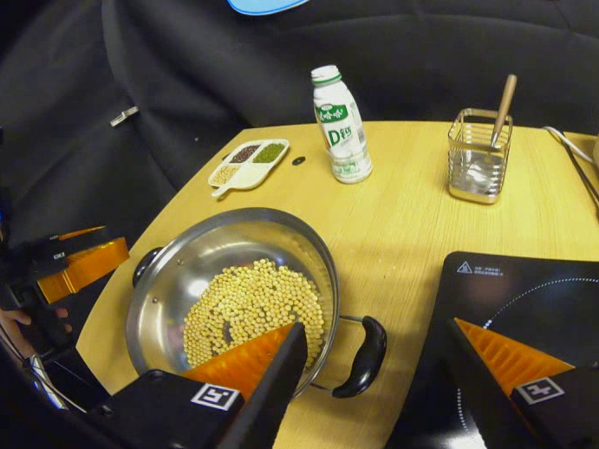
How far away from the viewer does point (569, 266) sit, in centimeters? About 17.2 centimeters from the camera.
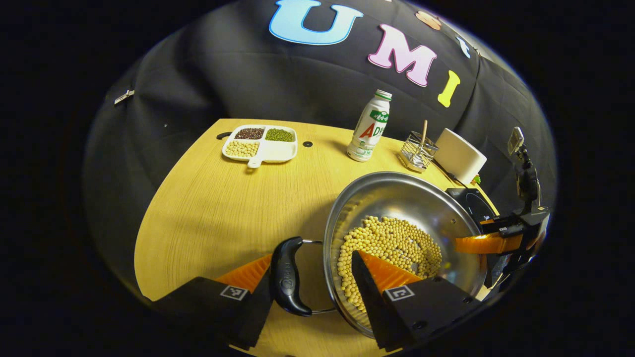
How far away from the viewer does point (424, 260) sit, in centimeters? About 17.8 centimeters from the camera.
